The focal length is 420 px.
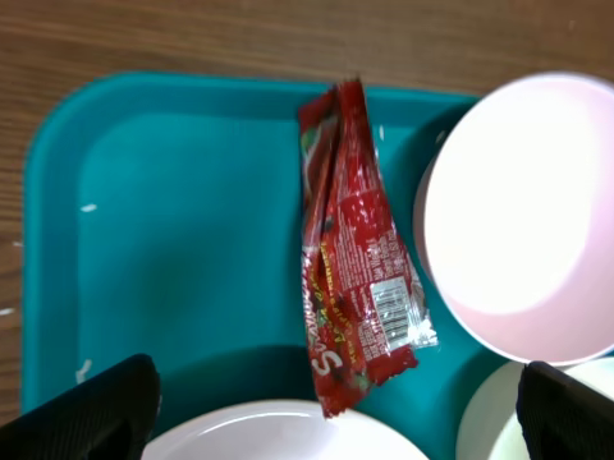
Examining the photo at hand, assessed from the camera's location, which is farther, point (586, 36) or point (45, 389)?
point (586, 36)

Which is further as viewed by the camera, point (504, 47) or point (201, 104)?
point (504, 47)

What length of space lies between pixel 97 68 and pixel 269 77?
0.08m

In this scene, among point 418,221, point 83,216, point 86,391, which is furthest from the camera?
point 83,216

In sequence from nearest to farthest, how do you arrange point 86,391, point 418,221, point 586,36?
1. point 86,391
2. point 418,221
3. point 586,36

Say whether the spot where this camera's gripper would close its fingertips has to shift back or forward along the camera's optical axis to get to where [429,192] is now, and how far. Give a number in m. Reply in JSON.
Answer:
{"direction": "forward", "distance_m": 0.061}

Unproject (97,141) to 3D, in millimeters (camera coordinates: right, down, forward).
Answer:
(-92, -39, 190)

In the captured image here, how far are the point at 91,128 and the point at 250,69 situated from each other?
7.5 centimetres

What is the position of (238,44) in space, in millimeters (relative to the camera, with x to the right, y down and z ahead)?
(-32, -89, 201)

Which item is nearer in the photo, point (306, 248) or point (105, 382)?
point (105, 382)

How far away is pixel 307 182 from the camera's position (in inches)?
7.10

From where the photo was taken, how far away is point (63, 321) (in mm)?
189

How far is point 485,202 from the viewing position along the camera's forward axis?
0.20 meters

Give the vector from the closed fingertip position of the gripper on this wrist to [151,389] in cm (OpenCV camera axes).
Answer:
(-4.1, 0.2, 0.1)

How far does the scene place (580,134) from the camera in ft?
0.58

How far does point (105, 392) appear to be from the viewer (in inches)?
3.06

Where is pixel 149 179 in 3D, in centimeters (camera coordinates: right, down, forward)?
(-7.2, -2.3, 19.7)

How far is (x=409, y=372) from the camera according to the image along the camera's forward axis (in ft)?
0.68

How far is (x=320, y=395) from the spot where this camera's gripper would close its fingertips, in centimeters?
8.5

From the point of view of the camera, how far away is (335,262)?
17.9 cm

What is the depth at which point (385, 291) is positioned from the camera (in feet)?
0.62

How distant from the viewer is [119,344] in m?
0.20

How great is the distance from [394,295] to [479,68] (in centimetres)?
12.7

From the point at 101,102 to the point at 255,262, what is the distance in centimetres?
9.5

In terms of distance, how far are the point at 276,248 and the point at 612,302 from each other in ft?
0.51

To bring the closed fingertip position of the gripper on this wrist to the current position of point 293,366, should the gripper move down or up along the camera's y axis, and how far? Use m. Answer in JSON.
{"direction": "down", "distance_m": 0.033}

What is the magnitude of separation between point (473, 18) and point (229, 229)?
0.17 meters
